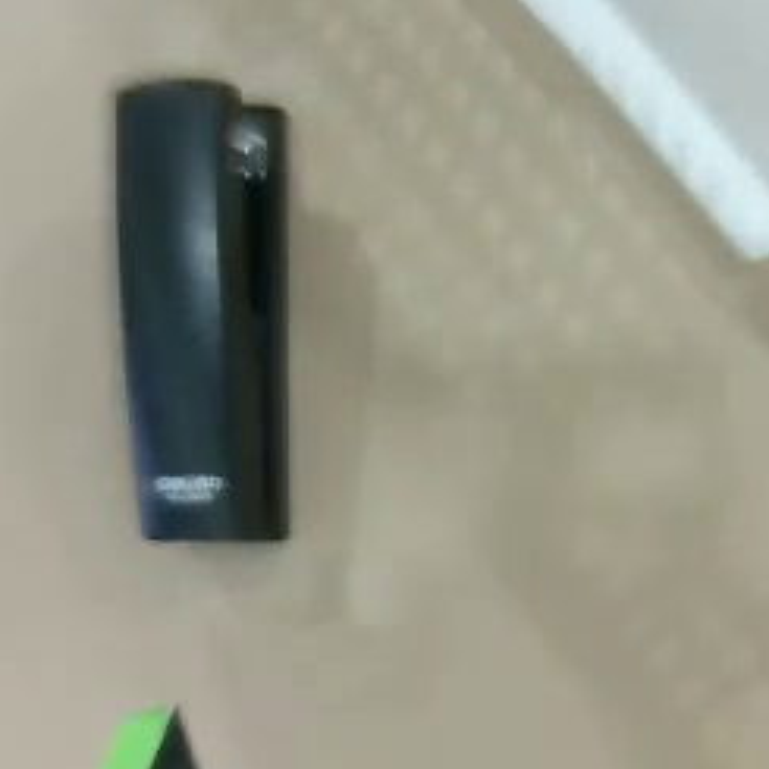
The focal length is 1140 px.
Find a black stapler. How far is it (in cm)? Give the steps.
Position in the image: (199, 155)
Edge pixels: (200, 79), (204, 537)
Size in the image = sqrt((204 - 200)**2 + (537 - 79)**2) = 458 px
Real size ~ 11.0 cm
Distance = focal length * real size / size in the image = 1140 * 11.0 / 458 = 27.4 cm
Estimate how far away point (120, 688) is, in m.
0.308
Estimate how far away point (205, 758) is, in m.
0.302
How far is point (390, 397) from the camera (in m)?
0.302
